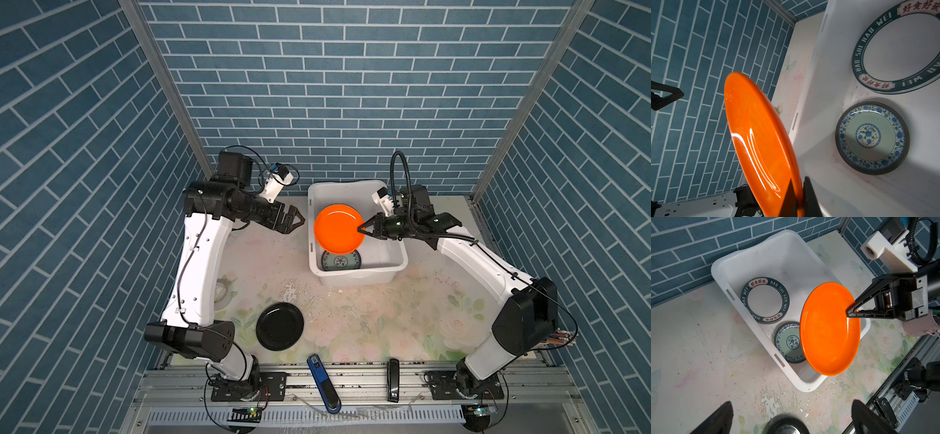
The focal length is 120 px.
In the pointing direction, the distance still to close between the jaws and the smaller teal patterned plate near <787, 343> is 34 cm.
